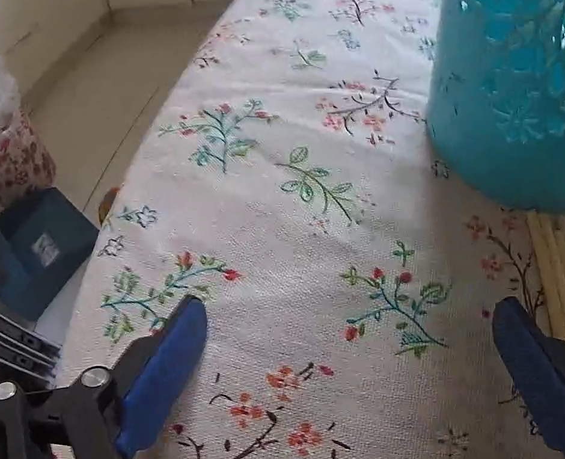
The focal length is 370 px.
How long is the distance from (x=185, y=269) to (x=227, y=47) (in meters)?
0.149

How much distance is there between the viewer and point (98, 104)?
0.924m

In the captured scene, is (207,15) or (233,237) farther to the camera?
(207,15)

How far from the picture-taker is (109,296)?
0.132 metres

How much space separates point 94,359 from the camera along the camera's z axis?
4.68 inches

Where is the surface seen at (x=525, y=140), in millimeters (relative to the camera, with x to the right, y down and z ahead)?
(87, -31, 110)

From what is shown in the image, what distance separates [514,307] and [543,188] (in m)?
0.063

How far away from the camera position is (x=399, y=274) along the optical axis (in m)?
0.129

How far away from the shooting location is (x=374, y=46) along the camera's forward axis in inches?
8.09

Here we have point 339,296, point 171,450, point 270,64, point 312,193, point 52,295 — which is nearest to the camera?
point 171,450

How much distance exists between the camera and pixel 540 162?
112 millimetres

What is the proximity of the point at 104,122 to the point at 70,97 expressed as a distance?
0.243 meters

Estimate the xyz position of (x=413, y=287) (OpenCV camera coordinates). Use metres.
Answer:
(0.046, 0.021, 0.126)

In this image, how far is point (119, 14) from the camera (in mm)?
1132

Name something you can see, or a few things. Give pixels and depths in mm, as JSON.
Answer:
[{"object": "floral tablecloth", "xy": [291, 229], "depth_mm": 143}]

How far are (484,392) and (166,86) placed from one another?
101.0 centimetres

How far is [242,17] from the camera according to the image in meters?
0.233

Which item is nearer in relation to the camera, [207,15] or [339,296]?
[339,296]
